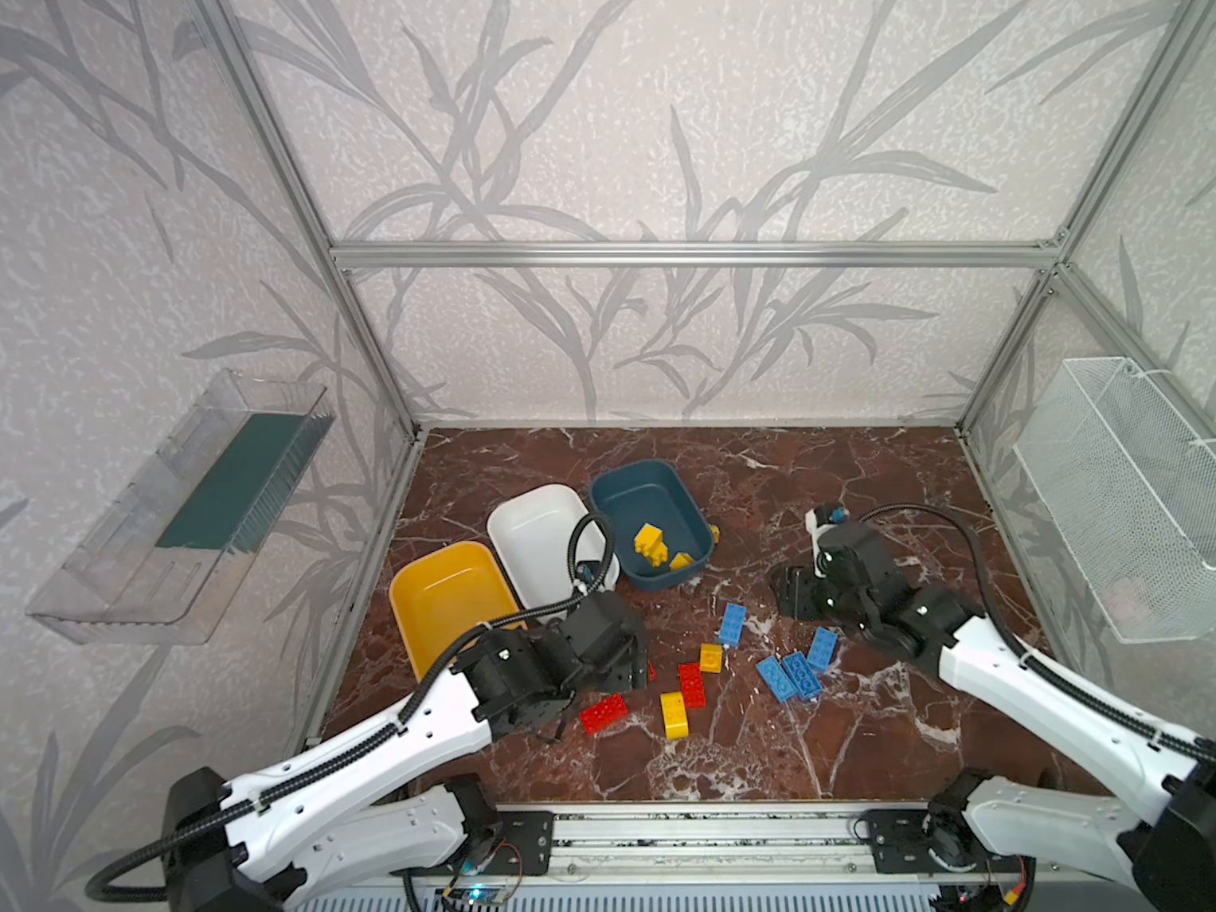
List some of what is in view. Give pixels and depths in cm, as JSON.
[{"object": "red lego brick", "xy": [611, 710], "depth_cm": 84.3}, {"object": "yellow lego brick", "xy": [674, 708], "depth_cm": 84.3}, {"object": "small yellow lego", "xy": [710, 661], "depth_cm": 89.4}, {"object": "red lego brick", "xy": [694, 684], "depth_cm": 86.3}, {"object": "blue lego brick", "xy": [733, 624], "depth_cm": 93.5}, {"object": "blue lego brick", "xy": [821, 652], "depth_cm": 90.3}]
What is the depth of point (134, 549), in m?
0.631
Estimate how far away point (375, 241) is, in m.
0.954
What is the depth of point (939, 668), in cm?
55.3
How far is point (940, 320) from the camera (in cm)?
108.9
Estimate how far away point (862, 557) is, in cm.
60.0
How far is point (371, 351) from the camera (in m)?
1.085
